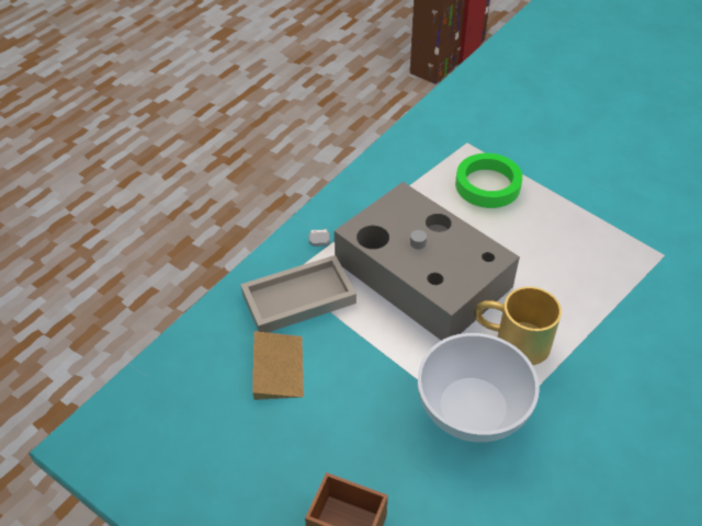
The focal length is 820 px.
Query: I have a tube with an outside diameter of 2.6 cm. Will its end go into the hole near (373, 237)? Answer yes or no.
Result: yes
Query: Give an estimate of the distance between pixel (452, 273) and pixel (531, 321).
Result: 12.9 cm
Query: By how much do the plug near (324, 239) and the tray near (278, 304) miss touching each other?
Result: 4.0 cm
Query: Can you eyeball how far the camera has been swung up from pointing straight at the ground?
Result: 42°
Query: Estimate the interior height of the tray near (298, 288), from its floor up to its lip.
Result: 1.4 cm
